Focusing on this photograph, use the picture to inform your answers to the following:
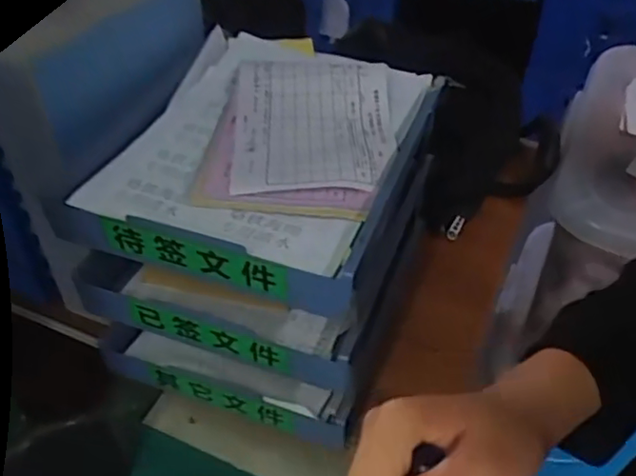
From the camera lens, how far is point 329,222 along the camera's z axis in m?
0.49

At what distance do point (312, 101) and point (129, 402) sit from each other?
0.36 metres

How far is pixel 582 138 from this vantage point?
0.92 metres

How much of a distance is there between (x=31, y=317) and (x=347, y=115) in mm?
430

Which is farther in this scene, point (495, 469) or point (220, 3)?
point (220, 3)

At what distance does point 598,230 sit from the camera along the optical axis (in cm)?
78.7

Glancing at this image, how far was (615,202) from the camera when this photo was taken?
0.77m

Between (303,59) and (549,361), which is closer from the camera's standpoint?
(549,361)

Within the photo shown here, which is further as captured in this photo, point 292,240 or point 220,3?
point 220,3

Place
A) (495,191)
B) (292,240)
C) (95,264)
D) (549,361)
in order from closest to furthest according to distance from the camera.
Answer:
1. (549,361)
2. (292,240)
3. (95,264)
4. (495,191)

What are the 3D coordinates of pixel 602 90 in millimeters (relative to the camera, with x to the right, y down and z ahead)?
(463, -240, 1000)

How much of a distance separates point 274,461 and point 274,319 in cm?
13.7

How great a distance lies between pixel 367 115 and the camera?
584 millimetres

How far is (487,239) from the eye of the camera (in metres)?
0.83

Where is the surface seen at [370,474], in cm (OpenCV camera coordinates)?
(2.1, 9.3, 24.1)

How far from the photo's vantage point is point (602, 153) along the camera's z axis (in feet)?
2.95

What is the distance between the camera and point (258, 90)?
0.60m

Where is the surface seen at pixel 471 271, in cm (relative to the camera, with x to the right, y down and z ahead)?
(19.6, 4.3, 78.2)

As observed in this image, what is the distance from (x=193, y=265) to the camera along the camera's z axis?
46.5cm

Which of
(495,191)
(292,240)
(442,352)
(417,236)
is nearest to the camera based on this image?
(292,240)

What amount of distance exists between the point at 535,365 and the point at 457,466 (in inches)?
3.73

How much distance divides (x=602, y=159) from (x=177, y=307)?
660mm

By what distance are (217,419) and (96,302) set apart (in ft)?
0.54
